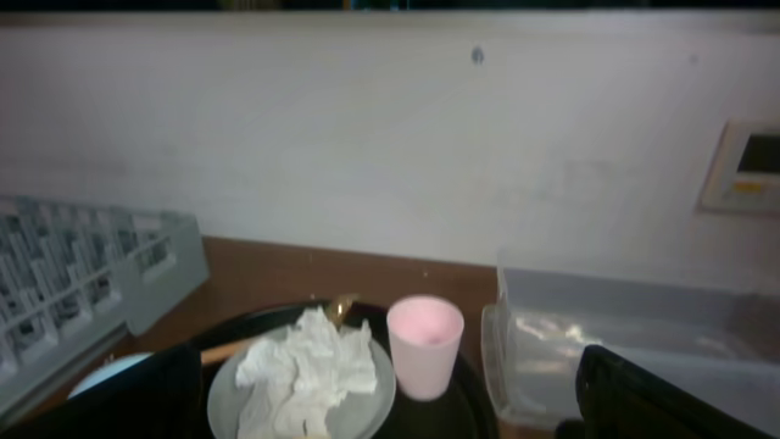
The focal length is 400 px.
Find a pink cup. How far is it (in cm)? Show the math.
Position in the image: (423, 317)
Endpoints: (425, 296), (425, 400)
Size in the image = 400 - 296 = 104 px
True size: about 10.4 cm
Depth = focal length * true size / size in the image = 400 * 10.4 / 104 = 40.0 cm
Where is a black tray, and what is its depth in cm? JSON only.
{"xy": [456, 416], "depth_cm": 39.3}
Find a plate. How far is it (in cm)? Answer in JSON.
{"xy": [356, 418], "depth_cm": 38.6}
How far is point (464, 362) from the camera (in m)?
0.440
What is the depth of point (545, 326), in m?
0.467
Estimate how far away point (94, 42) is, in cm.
65.8
